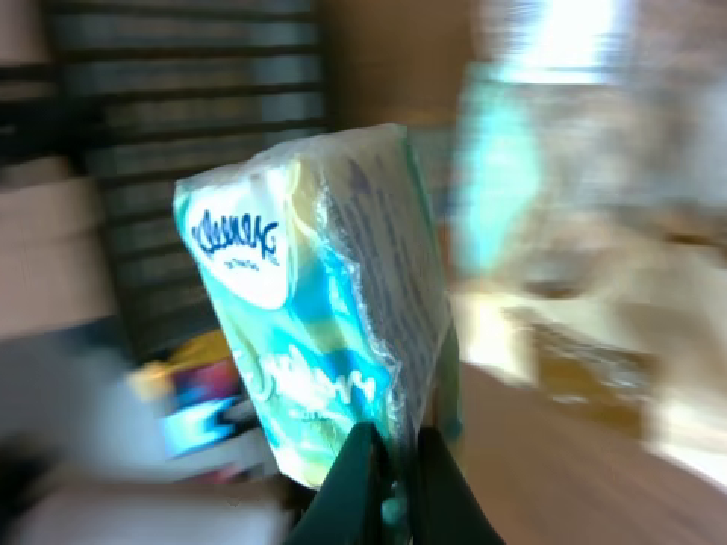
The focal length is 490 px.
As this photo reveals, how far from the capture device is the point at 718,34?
0.139 m

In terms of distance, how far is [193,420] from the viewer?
3411 millimetres

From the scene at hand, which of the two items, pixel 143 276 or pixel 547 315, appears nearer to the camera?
pixel 547 315

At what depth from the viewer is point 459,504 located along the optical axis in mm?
62

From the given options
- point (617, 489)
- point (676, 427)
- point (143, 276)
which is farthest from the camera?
point (143, 276)

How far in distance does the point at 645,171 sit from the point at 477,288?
106 mm

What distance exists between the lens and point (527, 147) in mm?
213

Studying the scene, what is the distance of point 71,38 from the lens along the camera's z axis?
0.419 meters

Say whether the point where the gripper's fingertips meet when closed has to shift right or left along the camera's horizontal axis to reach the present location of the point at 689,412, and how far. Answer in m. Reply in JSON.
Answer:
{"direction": "right", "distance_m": 0.117}

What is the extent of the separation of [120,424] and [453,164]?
2613mm

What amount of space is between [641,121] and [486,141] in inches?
4.22

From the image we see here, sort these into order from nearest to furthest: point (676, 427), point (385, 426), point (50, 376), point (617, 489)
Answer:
point (385, 426) < point (676, 427) < point (617, 489) < point (50, 376)

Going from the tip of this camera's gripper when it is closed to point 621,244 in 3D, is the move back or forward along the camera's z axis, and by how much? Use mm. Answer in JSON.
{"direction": "forward", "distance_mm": 88}

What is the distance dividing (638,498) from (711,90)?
198 mm

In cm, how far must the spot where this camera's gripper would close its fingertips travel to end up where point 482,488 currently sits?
35.2

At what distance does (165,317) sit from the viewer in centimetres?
52.6

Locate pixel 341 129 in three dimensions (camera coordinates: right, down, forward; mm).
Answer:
(-23, -161, 555)

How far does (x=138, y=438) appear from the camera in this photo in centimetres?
257.4

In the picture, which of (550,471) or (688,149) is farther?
(550,471)

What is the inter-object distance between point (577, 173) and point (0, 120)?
1.342 ft

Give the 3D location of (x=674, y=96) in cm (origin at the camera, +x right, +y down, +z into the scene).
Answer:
(10.4, -5.9, 15.5)

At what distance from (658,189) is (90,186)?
1.493 feet

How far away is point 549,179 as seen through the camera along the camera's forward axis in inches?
8.11

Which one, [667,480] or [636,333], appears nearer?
[636,333]

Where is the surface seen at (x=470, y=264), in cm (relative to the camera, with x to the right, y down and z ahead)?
(6.3, -0.5, 28.7)

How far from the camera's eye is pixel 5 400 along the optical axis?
7.017 ft

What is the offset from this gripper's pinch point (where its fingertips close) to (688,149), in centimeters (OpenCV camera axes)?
(10.6, -7.8, 6.7)
